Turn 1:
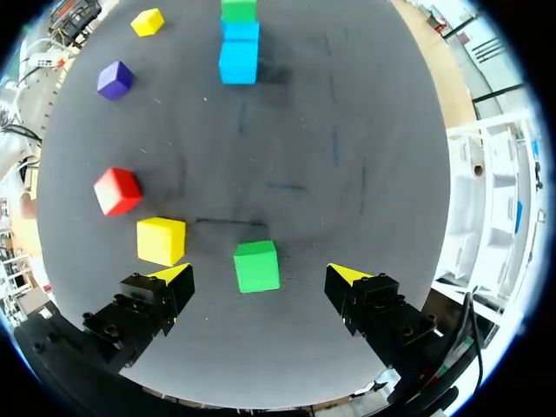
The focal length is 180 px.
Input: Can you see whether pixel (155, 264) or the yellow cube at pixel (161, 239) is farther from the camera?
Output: It would be pixel (155, 264).
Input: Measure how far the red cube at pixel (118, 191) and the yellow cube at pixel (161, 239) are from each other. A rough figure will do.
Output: 54mm
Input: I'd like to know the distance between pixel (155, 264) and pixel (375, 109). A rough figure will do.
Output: Just about 269mm.
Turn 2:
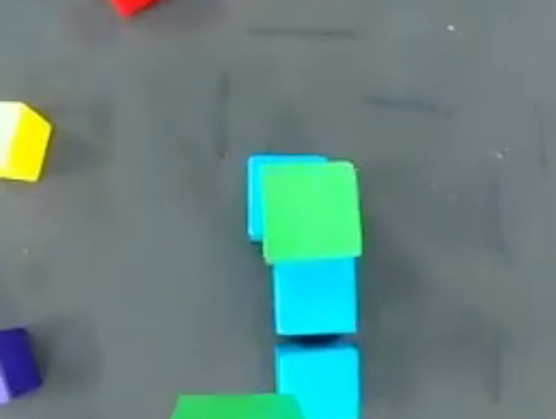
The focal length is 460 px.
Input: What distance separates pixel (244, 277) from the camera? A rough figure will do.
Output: 192mm or so.
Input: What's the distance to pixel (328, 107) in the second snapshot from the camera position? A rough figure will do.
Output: Maybe 207mm.
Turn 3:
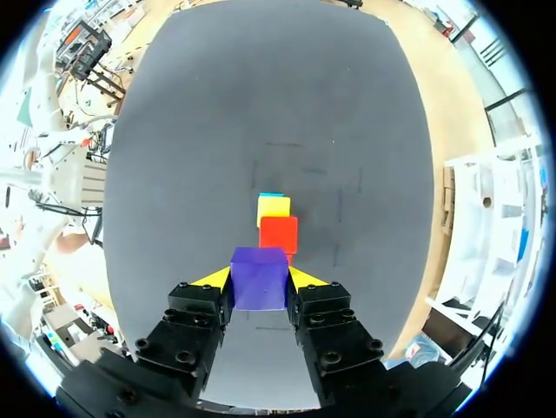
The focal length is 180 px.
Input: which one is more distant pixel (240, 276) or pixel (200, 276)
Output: Pixel (200, 276) sits farther back.
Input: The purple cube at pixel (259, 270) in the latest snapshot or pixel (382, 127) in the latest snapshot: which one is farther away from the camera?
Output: That's pixel (382, 127) in the latest snapshot.
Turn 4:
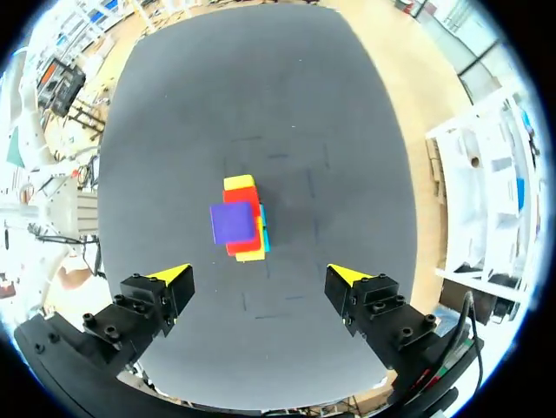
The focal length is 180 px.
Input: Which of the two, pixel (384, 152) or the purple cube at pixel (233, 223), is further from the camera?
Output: Pixel (384, 152), by depth.
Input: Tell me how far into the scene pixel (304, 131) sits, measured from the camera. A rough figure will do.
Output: 285mm from the camera.
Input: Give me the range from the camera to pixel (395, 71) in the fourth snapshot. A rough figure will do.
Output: Around 292mm.
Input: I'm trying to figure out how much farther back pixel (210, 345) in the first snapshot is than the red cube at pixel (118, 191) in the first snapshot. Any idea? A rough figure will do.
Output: Depth difference is 43mm.
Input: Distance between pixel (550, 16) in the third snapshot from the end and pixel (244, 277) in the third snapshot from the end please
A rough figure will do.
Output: Approximately 235mm.
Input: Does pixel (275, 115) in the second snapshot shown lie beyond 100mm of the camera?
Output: yes
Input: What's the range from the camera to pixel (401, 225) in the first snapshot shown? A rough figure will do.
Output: Approximately 156mm.
